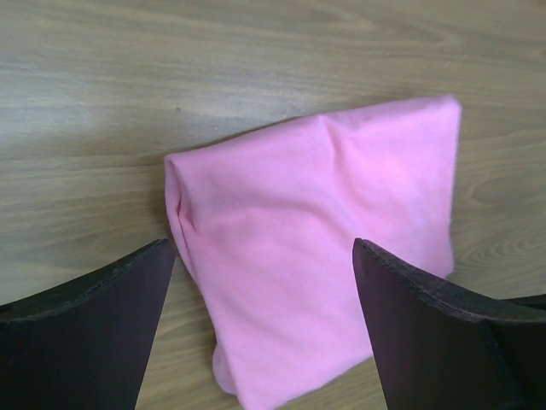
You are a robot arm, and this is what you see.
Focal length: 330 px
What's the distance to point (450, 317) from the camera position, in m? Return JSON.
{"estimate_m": 0.070}
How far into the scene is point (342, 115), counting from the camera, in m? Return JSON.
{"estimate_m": 0.231}
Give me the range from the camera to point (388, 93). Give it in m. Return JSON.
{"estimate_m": 0.267}
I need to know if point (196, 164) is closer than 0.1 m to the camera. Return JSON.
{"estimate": false}
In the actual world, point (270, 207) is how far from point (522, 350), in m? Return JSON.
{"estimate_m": 0.174}
